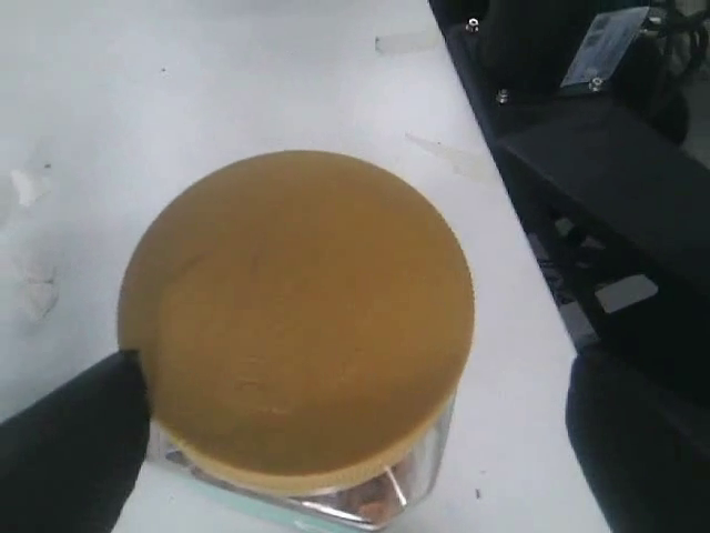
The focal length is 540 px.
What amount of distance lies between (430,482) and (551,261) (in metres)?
0.15

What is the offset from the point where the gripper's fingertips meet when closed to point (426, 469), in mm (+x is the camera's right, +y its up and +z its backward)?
(34, -77, -145)

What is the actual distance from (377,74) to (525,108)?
0.353ft

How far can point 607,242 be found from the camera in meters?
0.34

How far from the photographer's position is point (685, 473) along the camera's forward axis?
8.1 cm

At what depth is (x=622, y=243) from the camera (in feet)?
1.10

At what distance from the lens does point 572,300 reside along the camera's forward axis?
32.5 centimetres

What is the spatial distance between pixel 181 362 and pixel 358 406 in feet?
0.12

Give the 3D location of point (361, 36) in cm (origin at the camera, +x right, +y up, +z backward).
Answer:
(0.6, 15.7, -41.8)

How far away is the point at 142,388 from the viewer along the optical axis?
0.370ft

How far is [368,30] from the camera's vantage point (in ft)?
1.38

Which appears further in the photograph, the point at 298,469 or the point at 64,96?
the point at 64,96

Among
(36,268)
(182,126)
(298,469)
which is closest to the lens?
(298,469)

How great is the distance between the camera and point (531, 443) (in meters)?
0.27

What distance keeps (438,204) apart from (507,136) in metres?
0.08

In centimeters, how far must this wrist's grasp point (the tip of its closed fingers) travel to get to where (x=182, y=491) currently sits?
18.5

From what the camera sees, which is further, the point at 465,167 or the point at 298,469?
the point at 465,167

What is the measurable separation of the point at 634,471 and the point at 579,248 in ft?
0.88

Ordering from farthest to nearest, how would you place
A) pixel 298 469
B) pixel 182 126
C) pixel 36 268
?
1. pixel 182 126
2. pixel 36 268
3. pixel 298 469

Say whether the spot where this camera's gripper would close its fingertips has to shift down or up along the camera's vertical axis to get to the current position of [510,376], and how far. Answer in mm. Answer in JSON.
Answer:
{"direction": "down", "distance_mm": 39}

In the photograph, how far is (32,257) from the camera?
1.067 feet

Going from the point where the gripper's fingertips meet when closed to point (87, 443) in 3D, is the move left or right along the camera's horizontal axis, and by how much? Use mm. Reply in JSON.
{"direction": "left", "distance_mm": 47}

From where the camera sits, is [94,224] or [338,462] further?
[94,224]

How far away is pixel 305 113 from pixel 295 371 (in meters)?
0.29

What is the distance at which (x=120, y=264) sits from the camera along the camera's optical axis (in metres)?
0.32

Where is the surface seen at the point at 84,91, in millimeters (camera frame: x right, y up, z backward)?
(-191, 107, -392)

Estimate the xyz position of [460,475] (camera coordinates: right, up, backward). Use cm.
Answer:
(5.1, -11.1, -26.3)
